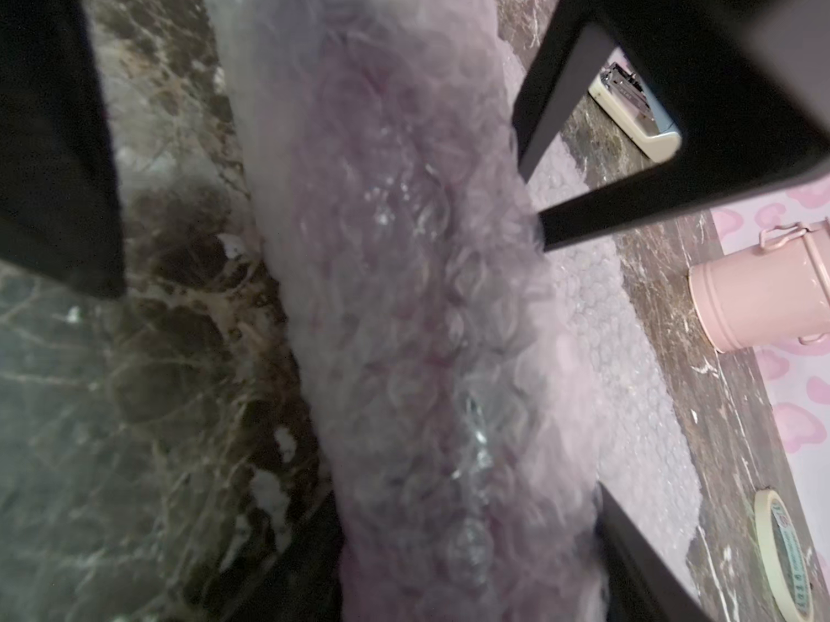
The side offset from the fingertips to the bubble wrap at (410, 71) works out to 11 mm to the left.
The off-center distance of the pencil cup from the gripper centerline is 276 mm to the right.
Relative to where the jaws point in the wrist view, the bubble wrap at (410, 71) is 91 mm up.
Only counting the approach direction, the pencil cup is forward of the fingertip plane by 230 mm.
